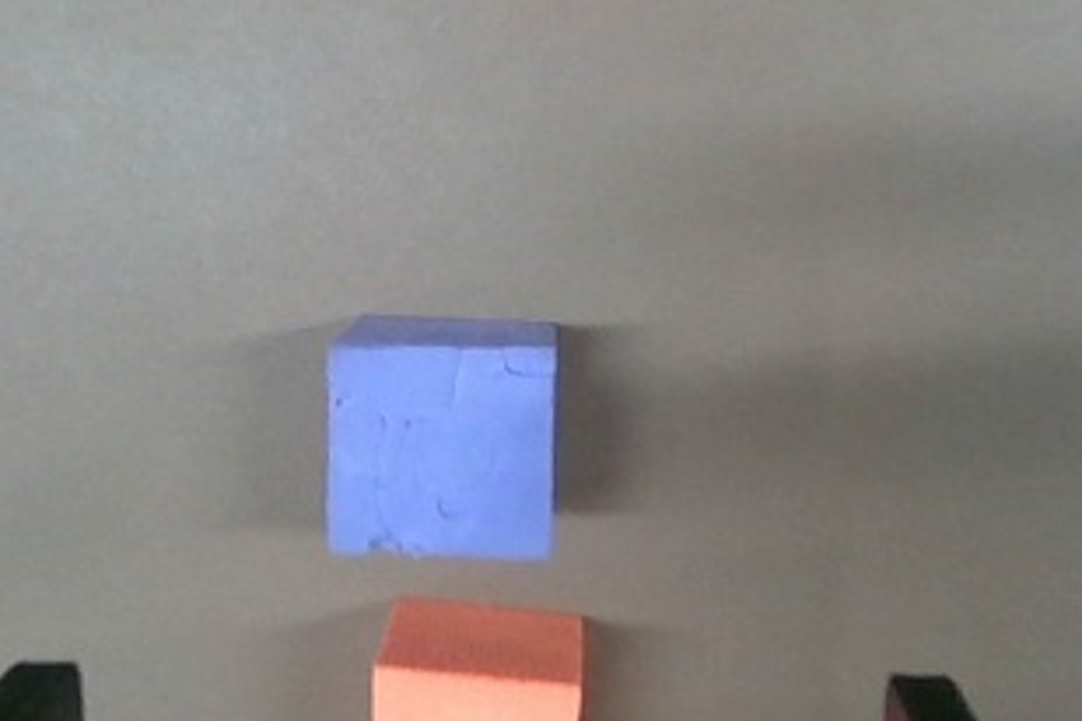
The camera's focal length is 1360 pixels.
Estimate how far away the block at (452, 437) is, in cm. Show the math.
Actual size: about 6.1 cm
Edges: (332, 434), (556, 440)
Size in pixels = sqrt((556 - 332)^2 + (440 - 434)^2) = 224 px
Depth = focal length * actual size / size in pixels = 1360 * 6.1 / 224 = 37.0 cm
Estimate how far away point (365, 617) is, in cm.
43.4
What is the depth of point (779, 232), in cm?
42.5
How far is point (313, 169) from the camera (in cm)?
42.3
